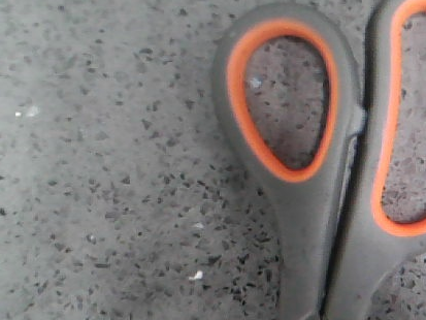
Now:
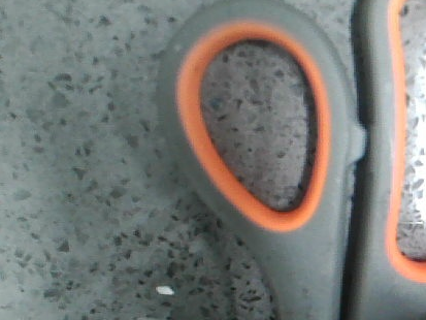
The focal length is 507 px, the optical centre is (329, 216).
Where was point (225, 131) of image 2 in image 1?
[259, 104]
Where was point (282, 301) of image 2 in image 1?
[284, 238]
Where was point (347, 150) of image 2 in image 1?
[348, 123]
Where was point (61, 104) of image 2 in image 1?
[141, 70]
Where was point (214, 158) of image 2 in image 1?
[247, 120]
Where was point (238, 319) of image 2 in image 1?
[251, 254]
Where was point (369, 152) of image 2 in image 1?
[367, 128]
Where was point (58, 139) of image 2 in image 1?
[135, 97]
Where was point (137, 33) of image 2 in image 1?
[205, 23]
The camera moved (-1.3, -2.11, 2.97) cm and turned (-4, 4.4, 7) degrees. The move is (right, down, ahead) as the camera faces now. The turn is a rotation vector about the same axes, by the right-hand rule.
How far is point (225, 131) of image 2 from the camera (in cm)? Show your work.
In image 1: (259, 104)
Lens distortion: small
With the camera's turn undone = (259, 104) rotated by (4, -4.4, -7) degrees = (201, 77)
Disparity in y = 77 - 131 = -54 px
Pixels from centre = 77 - 216 = -139 px
Depth = (focal length * move down - pixels from centre * move ahead) / disparity = (507 * (-2.11) - (-139) * 2.97) / (-54) = (-1069.77 - (-412.83)) / (-54) = -656.94 / (-54) = 12.2 cm
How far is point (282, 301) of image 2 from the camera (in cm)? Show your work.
In image 1: (284, 238)
Lens distortion: small
With the camera's turn undone = (284, 238) rotated by (4, -4.4, -7) degrees = (245, 210)
Disparity in y = 210 - 301 = -91 px
Pixels from centre = 210 - 216 = -6 px
Depth = (focal length * move down - pixels from centre * move ahead) / disparity = (507 * (-2.11) - (-6) * 2.97) / (-91) = (-1069.77 - (-17.82)) / (-91) = -1051.95 / (-91) = 11.6 cm
